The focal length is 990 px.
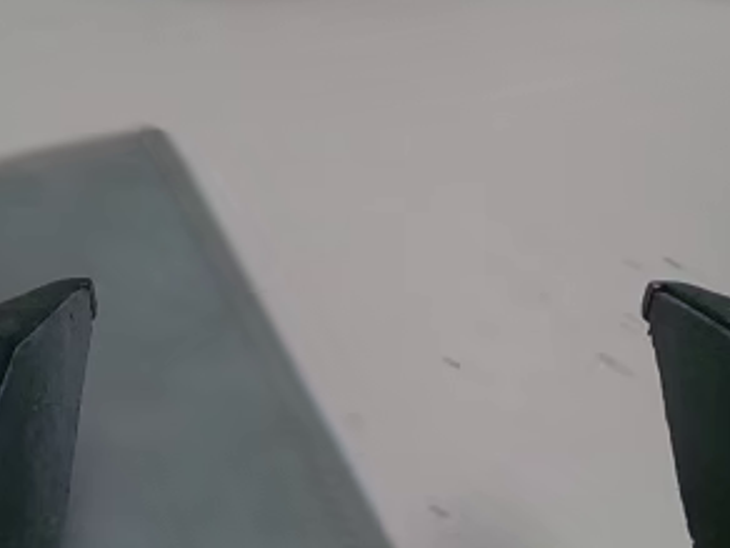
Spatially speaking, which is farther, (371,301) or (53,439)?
(371,301)

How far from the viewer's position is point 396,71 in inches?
12.21

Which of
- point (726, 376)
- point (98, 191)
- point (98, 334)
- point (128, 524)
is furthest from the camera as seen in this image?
point (98, 191)

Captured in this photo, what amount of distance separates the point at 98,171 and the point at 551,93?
145mm

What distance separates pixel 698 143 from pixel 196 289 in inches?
6.17

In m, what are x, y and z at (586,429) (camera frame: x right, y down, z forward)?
(0.043, 0.030, 0.194)

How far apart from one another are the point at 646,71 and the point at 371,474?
0.181 m

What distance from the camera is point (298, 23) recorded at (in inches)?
13.25

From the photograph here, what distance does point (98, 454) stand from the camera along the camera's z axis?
6.12 inches

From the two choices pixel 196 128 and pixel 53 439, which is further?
pixel 196 128

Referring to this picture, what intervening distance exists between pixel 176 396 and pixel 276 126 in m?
0.134

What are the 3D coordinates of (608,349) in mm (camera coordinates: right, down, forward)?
(51, 16, 212)

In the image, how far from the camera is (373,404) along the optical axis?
0.199 metres

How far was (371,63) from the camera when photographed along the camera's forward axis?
31.3 cm

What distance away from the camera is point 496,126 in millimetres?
283

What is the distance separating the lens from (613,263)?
0.234 meters

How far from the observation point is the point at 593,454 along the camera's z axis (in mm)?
189

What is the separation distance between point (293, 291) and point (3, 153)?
10.5cm

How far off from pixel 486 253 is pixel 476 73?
0.301 ft

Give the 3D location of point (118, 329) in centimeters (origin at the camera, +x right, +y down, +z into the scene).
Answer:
(-4.5, 1.0, 17.8)

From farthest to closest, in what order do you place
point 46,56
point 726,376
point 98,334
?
point 46,56
point 98,334
point 726,376

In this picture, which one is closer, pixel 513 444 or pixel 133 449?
pixel 133 449

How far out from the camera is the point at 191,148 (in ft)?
0.899
